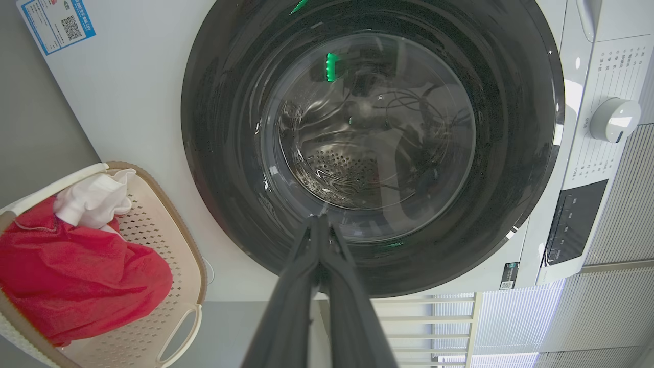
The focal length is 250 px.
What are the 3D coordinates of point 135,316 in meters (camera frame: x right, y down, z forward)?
(-0.241, 0.174, 0.303)

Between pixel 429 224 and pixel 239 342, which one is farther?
pixel 239 342

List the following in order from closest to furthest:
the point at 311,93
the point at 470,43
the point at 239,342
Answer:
the point at 470,43 → the point at 311,93 → the point at 239,342

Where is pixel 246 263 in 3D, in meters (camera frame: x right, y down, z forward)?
(-0.148, 0.157, 0.460)

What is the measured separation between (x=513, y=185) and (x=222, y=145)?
36.7cm

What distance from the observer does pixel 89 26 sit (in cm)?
30.6

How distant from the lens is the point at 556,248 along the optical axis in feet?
1.22

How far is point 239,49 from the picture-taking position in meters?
0.26

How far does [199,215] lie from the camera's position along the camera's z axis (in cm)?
42.3

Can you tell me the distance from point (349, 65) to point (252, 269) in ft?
1.27

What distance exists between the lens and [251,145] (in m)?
0.34

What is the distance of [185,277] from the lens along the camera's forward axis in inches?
17.44

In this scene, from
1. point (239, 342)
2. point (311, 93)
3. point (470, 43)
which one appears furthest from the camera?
point (239, 342)

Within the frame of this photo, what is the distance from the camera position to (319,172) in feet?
1.31

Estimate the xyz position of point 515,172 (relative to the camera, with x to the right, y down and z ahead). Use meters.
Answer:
(0.227, -0.008, 0.294)

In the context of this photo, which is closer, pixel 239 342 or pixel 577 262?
pixel 577 262

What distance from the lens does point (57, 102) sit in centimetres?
36.5

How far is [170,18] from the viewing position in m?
0.29

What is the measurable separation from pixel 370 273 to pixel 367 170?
0.16m

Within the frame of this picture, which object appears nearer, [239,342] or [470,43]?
[470,43]

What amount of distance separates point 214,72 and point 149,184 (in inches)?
8.51

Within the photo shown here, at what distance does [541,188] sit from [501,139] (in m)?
0.08

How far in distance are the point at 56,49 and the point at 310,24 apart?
1.221ft
